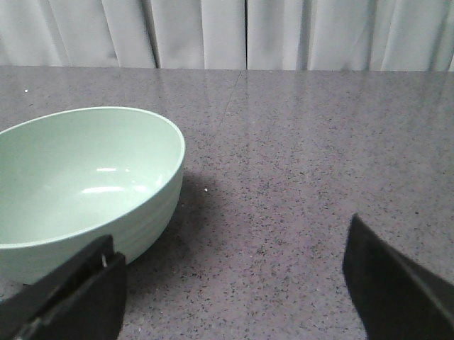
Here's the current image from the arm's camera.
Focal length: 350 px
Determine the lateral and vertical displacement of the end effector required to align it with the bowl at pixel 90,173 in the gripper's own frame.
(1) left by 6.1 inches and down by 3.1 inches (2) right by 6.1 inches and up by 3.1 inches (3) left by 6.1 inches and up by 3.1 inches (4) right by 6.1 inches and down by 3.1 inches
1
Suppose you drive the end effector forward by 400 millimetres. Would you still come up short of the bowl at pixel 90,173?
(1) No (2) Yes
1
